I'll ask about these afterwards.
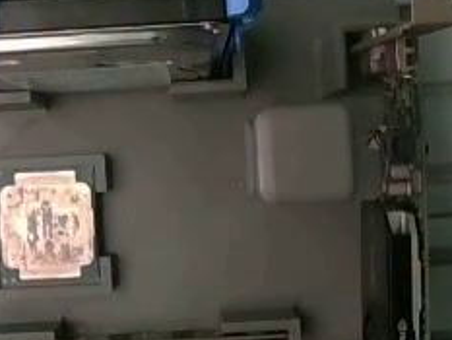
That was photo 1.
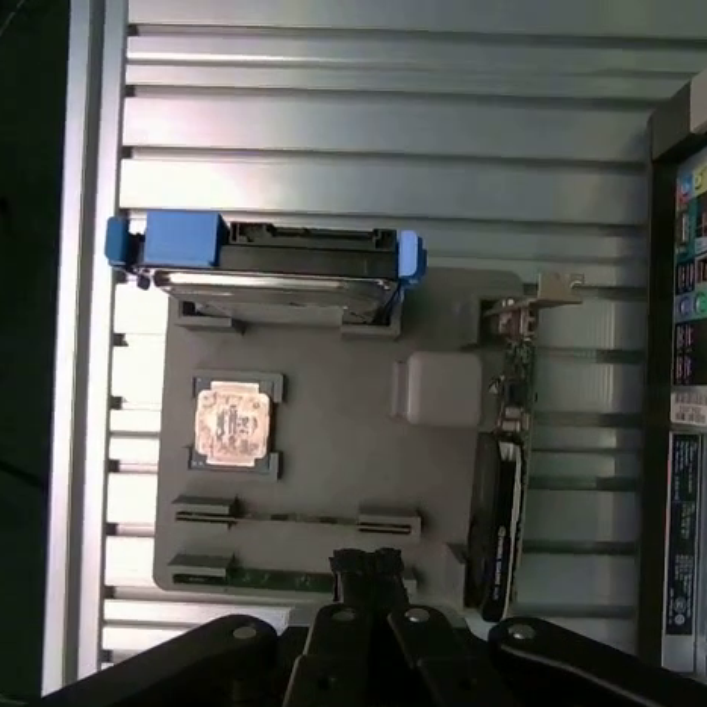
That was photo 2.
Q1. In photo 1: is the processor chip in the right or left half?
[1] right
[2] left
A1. [2] left

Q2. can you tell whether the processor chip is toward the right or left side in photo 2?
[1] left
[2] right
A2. [1] left

